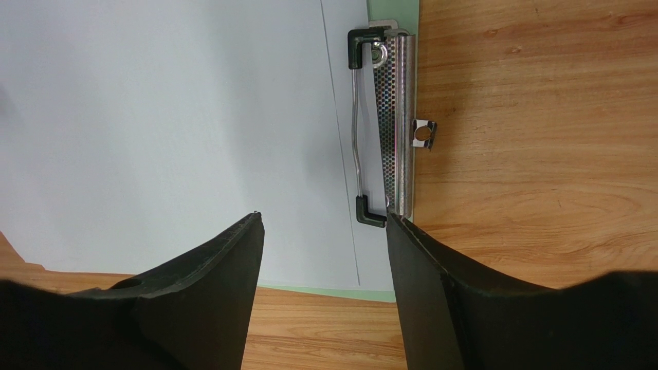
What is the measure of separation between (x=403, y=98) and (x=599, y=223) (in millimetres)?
112

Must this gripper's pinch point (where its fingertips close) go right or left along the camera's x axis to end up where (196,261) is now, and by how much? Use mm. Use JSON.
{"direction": "left", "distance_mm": 34}

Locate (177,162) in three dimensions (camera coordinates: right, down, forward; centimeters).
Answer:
(-8.9, -1.3, 19.9)

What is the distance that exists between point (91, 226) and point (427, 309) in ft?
0.844

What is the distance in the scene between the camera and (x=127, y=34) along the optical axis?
169 mm

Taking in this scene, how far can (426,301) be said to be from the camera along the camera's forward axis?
89 mm

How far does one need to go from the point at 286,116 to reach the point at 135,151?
0.104 m

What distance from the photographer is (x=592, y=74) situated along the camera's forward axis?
13.0 cm

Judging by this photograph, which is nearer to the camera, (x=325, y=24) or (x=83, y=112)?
(x=325, y=24)

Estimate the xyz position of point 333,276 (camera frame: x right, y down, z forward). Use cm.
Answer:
(0.6, 5.9, 21.0)

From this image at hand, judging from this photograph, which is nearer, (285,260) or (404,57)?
(404,57)

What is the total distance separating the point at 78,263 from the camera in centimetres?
27.3

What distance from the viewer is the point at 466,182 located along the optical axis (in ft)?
0.533

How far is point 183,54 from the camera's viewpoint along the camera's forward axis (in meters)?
0.166

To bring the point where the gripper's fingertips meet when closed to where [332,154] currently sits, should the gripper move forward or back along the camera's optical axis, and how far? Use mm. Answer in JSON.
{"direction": "forward", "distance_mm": 22}

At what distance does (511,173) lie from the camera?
0.155 m

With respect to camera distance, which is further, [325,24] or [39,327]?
[325,24]

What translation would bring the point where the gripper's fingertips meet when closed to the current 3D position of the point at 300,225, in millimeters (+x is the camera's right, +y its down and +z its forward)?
(-13, 8, 48)

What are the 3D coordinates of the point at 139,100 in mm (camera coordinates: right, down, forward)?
(-104, -47, 185)

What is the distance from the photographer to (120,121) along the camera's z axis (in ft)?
0.640

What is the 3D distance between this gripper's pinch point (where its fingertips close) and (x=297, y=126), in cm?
5.2

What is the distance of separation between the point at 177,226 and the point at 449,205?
17.3 cm

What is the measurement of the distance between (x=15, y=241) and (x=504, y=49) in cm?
38.3

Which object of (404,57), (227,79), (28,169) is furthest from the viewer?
(28,169)

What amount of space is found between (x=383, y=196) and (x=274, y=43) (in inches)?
3.62

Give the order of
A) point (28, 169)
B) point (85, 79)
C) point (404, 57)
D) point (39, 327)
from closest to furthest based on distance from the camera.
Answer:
point (39, 327)
point (404, 57)
point (85, 79)
point (28, 169)

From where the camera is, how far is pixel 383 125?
6.12 inches
